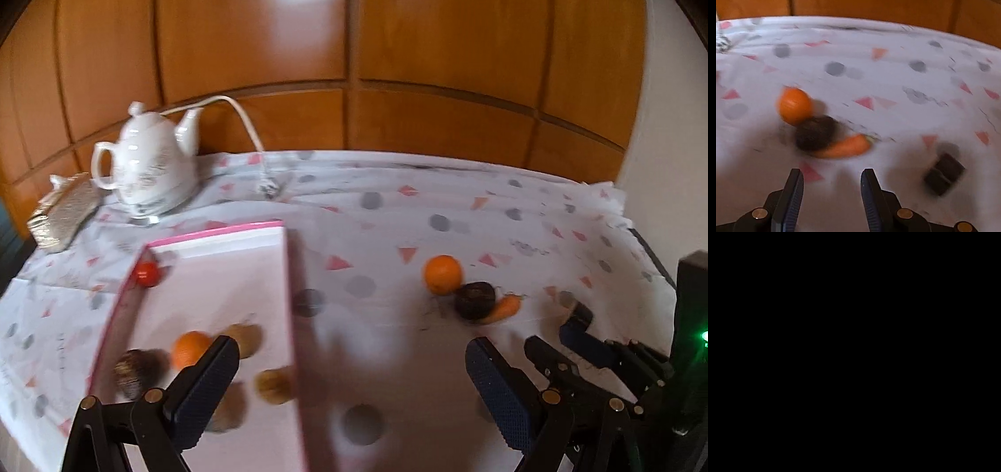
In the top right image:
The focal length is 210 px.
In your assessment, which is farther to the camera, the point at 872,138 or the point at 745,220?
the point at 872,138

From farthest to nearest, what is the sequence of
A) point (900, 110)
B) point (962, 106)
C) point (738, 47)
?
point (738, 47)
point (962, 106)
point (900, 110)

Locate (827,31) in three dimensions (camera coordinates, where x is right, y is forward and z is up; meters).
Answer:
(-0.064, 0.411, 0.181)

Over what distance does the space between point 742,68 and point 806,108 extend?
0.17 metres

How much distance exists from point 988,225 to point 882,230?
15.7cm

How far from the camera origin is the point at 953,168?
16.2 cm

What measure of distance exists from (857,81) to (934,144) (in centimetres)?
14.3

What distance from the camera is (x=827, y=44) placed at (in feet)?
1.07

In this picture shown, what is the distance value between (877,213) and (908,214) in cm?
1.3

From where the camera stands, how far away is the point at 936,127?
24.6cm

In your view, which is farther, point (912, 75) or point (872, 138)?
point (912, 75)

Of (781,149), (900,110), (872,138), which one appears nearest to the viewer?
(781,149)

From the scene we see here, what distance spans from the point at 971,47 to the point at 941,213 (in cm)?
42.4

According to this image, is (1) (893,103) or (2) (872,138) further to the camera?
(1) (893,103)

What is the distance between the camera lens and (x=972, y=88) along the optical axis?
0.32 metres

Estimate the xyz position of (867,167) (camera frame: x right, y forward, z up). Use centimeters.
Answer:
(0.9, 19.3, -4.9)

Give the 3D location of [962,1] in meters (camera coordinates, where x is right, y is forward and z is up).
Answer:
(0.258, 0.393, 0.271)

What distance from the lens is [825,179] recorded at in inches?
7.00

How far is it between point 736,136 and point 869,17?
15.27 inches

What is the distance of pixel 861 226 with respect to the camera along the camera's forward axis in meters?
0.15

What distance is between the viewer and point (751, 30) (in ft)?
1.35

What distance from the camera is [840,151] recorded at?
0.19 m

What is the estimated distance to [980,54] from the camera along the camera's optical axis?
1.397 feet
